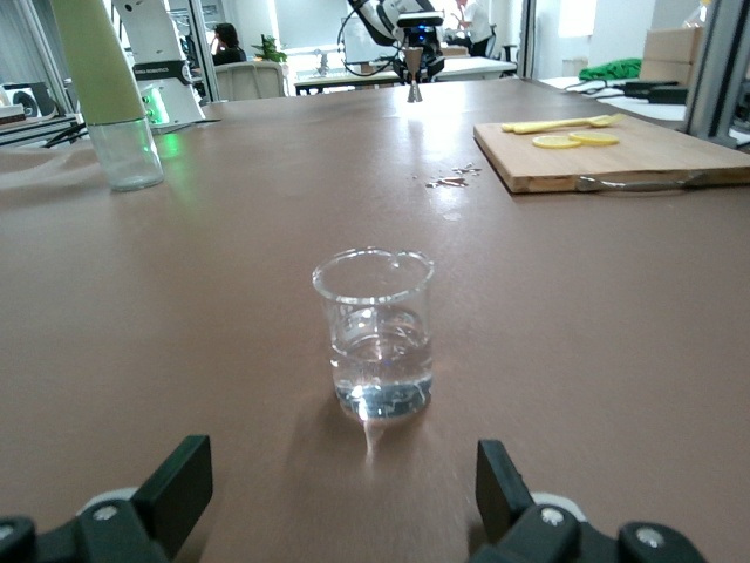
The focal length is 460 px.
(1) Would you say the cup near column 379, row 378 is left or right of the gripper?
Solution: right
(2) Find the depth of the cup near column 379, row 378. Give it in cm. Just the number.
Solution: 20.1
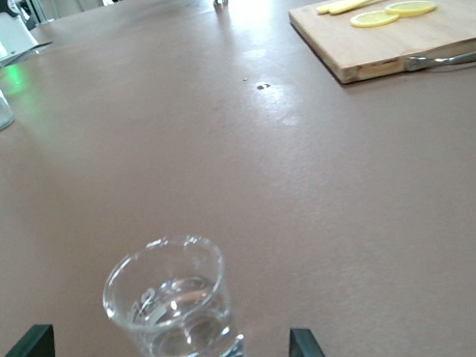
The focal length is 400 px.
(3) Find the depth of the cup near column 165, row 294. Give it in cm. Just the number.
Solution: 18.1
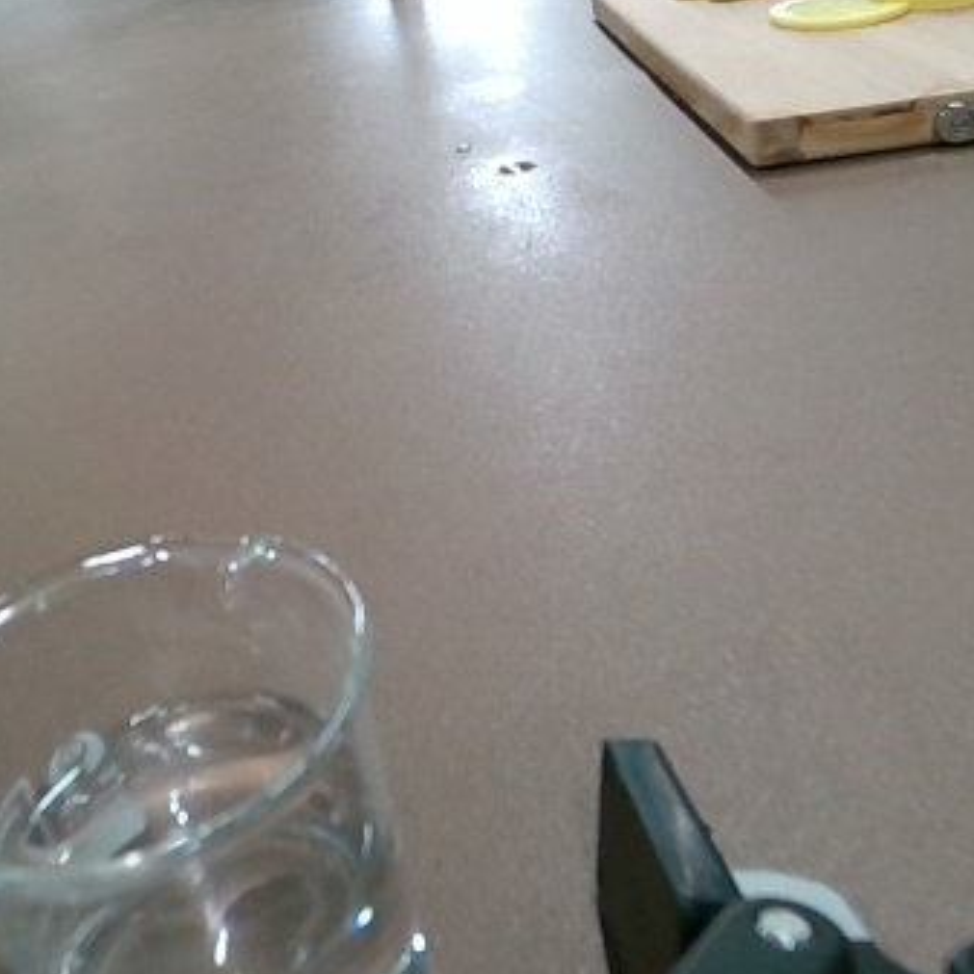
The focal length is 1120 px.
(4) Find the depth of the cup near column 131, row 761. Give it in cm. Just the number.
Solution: 16.1
